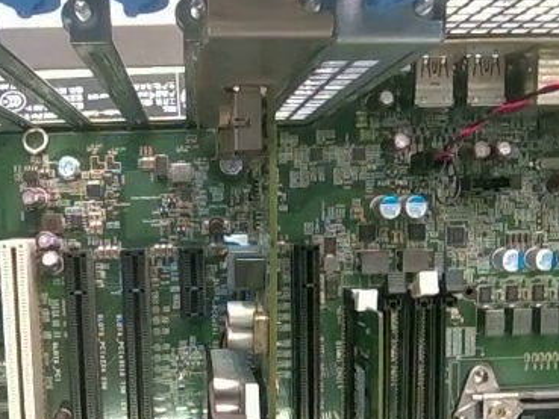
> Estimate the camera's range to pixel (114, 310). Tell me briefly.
Around 212 millimetres.
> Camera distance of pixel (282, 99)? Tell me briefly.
Estimated at 166 millimetres.
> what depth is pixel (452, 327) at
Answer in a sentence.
It's 230 millimetres away.
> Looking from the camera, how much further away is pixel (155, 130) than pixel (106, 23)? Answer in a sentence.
Pixel (155, 130) sits 107 millimetres further back.
